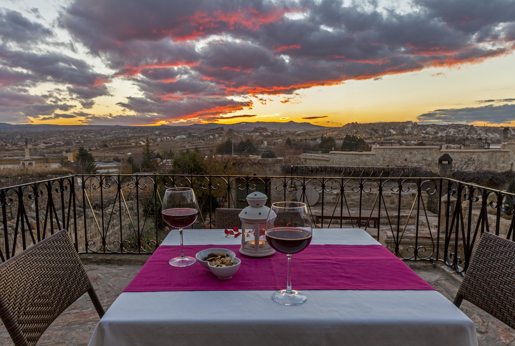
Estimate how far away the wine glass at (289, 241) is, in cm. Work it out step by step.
Opposite edges: (288, 201), (288, 305)
Actual size ~ 27.5 cm
Apparent size = 305 - 201 = 104 px
Focal length ~ 270 px
Depth = focal length * actual size / apparent size = 270 * 27.5 / 104 = 71.4 cm
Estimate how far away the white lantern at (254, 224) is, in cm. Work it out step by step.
Opposite edges: (252, 192), (260, 256)
Actual size ~ 24.4 cm
Apparent size = sqrt((260 - 252)**2 + (256 - 192)**2) = 64 px
Depth = focal length * actual size / apparent size = 270 * 24.4 / 64 = 102.9 cm
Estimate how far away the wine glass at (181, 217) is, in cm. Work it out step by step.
Opposite edges: (180, 187), (180, 266)
Actual size ~ 28.7 cm
Apparent size = 266 - 187 = 79 px
Depth = focal length * actual size / apparent size = 270 * 28.7 / 79 = 98.1 cm
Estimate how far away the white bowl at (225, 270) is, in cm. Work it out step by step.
Opposite edges: (210, 269), (240, 260)
Actual size ~ 9.7 cm
Apparent size = sqrt((240 - 210)**2 + (269 - 260)**2) = 31 px
Depth = focal length * actual size / apparent size = 270 * 9.7 / 31 = 84.5 cm
